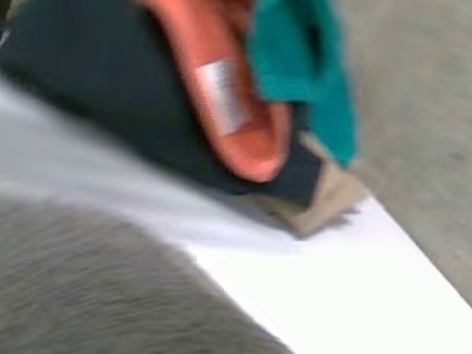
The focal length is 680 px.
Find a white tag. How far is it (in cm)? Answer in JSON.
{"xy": [216, 74], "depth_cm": 47.8}
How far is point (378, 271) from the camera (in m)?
0.589
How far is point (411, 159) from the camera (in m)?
0.765
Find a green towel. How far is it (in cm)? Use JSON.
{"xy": [293, 45], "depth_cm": 53.3}
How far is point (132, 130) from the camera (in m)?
0.436
